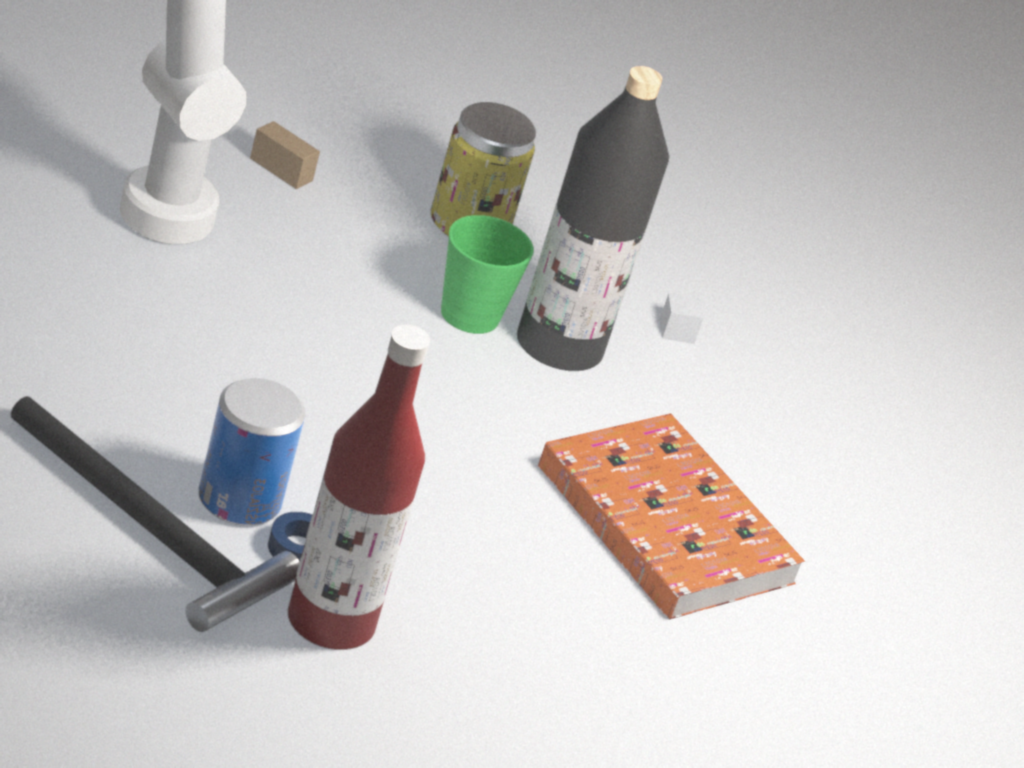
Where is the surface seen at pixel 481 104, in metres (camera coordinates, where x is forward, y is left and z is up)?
(2.837, 0.030, 0.278)

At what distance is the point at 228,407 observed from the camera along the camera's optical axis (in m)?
2.391

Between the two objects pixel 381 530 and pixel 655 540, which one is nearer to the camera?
pixel 381 530

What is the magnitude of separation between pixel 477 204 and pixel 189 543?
0.594 metres

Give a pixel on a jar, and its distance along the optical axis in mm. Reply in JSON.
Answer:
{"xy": [484, 165], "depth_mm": 2799}

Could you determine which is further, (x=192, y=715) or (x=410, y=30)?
(x=410, y=30)

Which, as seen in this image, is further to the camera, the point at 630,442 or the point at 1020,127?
the point at 1020,127

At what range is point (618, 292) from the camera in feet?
8.847

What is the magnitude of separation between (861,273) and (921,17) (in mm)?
602

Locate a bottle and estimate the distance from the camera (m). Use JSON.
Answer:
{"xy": [363, 507], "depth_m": 2.261}

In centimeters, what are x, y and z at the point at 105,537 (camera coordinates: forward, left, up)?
(239.3, 34.1, -12.9)

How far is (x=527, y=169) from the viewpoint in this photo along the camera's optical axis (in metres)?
2.828

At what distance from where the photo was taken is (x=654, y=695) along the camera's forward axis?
7.893 feet

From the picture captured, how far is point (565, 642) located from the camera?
243.1 centimetres

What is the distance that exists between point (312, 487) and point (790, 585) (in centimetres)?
43.8

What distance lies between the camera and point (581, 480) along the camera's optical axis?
2.563 meters

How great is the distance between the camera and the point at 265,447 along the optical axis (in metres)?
2.390

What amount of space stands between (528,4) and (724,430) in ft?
2.467

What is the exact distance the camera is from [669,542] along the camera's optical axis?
252.4 cm
